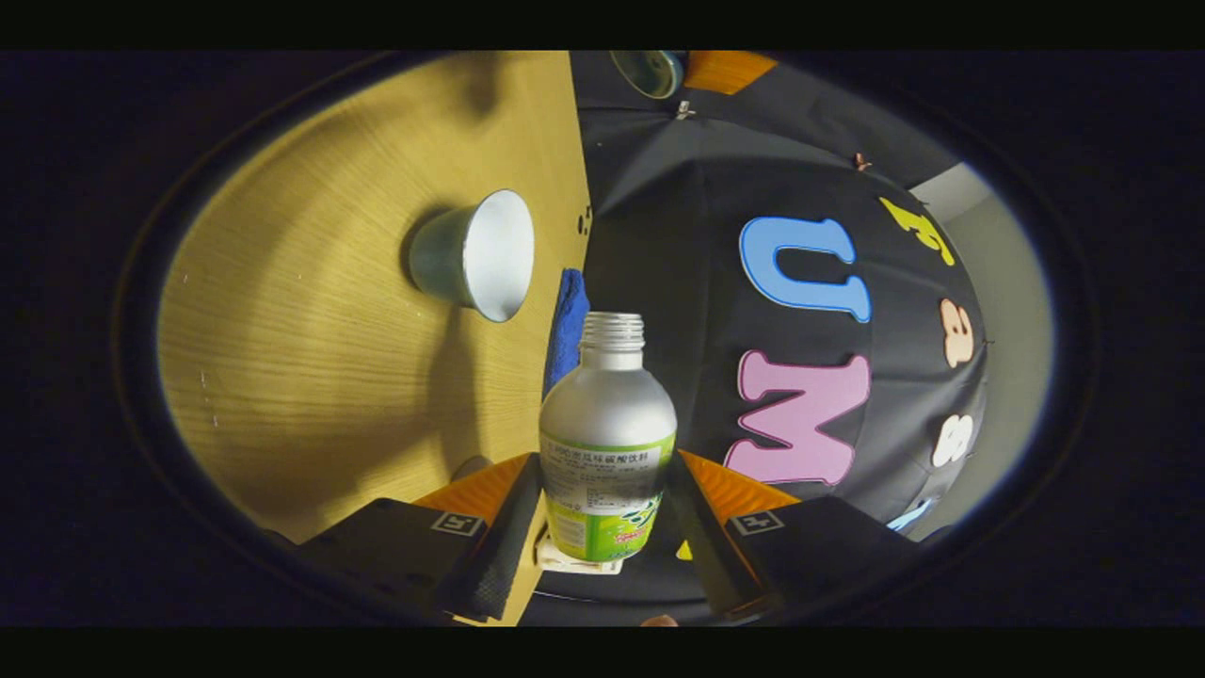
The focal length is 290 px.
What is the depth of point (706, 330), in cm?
54.2
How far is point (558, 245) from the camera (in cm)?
40.3
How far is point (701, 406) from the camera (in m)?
0.519
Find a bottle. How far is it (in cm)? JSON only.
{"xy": [608, 420], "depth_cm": 10.9}
